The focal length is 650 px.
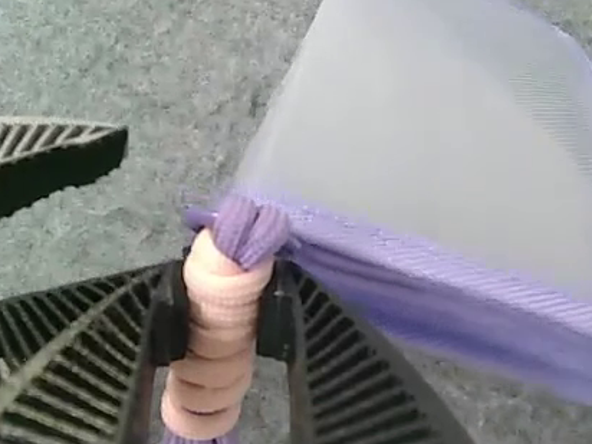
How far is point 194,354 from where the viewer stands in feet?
0.41

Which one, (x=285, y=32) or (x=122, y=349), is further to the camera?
(x=285, y=32)

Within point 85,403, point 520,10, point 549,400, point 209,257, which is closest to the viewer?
point 85,403

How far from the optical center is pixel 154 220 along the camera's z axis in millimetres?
301

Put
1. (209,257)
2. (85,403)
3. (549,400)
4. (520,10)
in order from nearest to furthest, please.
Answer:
(85,403) → (209,257) → (549,400) → (520,10)

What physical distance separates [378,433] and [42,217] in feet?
0.84

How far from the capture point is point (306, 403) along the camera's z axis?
0.09 m

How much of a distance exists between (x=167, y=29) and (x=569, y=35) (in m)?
0.20

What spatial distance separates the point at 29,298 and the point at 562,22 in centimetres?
28.4

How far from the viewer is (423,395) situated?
93 millimetres

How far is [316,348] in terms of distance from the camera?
4.17 inches

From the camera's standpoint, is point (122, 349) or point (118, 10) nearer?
point (122, 349)

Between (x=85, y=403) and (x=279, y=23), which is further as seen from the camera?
(x=279, y=23)

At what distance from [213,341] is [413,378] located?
4.2 centimetres

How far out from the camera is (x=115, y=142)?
16.2 cm

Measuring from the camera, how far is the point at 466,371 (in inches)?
10.78

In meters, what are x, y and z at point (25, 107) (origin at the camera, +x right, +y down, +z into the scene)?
(-0.138, -0.058, 0.322)

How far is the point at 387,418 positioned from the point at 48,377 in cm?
4.6

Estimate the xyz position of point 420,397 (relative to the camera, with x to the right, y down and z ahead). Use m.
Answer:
(0.017, 0.024, 0.092)

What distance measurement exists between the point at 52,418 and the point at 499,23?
0.926 feet

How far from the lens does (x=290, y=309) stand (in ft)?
0.38

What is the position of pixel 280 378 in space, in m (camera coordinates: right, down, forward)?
(-0.006, 0.066, 0.278)

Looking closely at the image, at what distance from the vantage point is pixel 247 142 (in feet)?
1.01
